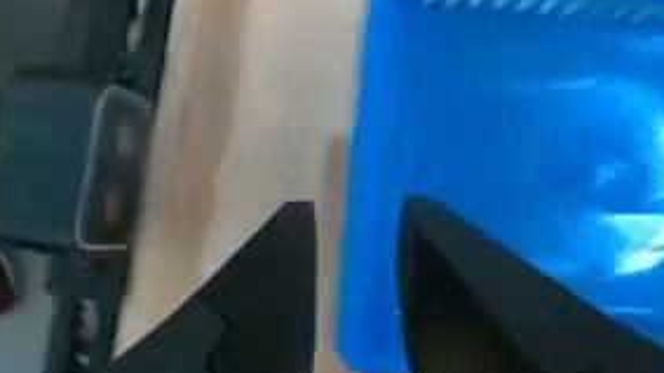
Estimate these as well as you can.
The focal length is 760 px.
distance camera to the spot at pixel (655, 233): 9.8 in
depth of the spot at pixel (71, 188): 7.9 in
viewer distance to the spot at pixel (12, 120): 8.0 in
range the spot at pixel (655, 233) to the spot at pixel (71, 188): 7.0 in
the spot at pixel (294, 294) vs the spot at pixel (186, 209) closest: the spot at pixel (294, 294)
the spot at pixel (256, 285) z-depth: 3.0 in
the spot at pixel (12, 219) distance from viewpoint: 7.9 in
